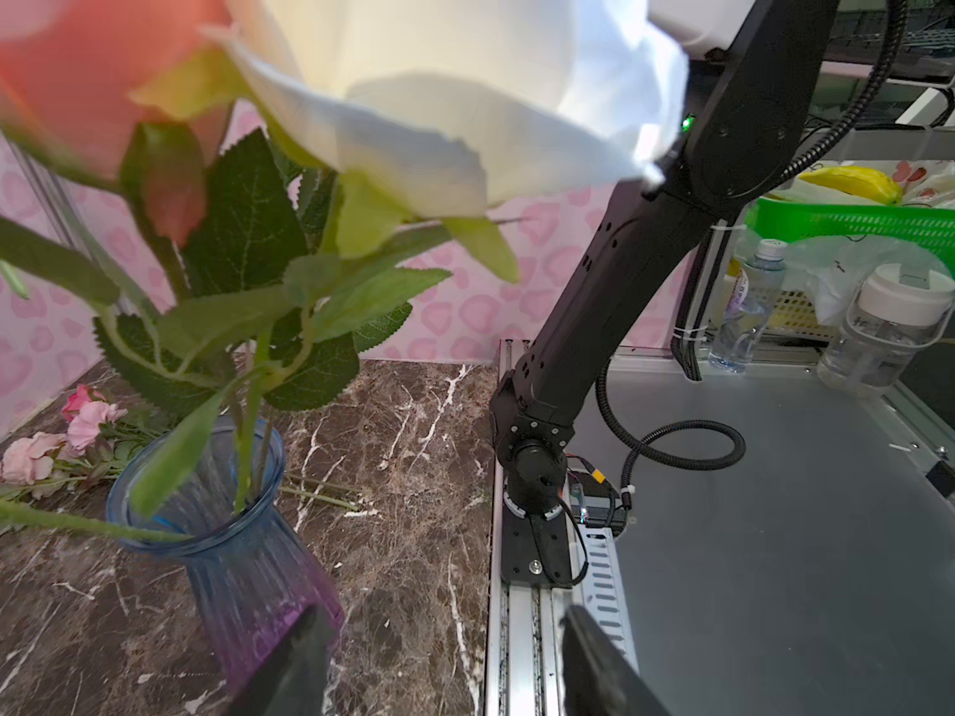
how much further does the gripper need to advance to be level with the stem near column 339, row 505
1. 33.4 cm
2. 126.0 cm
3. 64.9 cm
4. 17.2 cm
1. 33.4 cm

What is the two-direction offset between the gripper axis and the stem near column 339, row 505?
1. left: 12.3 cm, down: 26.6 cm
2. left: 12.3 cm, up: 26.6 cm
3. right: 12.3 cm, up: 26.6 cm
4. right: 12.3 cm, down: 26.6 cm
1. left: 12.3 cm, down: 26.6 cm

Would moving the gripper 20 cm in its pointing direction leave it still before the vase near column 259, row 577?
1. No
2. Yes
1. No

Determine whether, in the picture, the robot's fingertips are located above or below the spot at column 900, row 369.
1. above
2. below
2. below

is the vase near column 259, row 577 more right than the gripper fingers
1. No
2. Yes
1. No

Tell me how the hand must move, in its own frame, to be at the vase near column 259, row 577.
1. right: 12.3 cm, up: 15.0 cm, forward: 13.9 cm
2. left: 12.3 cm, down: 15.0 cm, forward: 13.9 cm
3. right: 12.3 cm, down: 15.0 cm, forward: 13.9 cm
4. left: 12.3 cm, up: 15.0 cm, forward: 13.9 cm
2. left: 12.3 cm, down: 15.0 cm, forward: 13.9 cm

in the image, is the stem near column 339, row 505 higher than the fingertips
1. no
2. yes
2. yes

